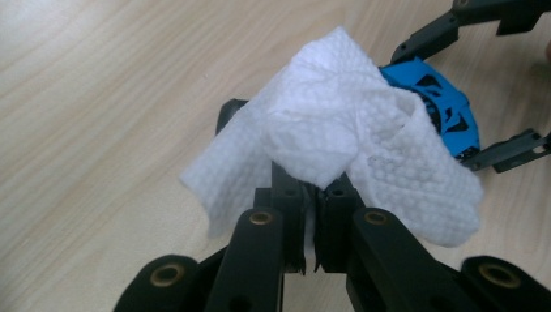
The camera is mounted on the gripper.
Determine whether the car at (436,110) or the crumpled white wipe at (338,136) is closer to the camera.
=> the crumpled white wipe
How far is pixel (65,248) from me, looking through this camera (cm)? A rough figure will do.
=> approx. 13 cm
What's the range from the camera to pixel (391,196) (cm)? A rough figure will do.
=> approx. 9 cm
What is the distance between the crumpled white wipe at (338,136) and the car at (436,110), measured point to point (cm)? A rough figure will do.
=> approx. 11 cm
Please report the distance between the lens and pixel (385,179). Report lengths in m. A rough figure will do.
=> approx. 0.09 m
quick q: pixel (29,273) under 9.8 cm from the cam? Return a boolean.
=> false
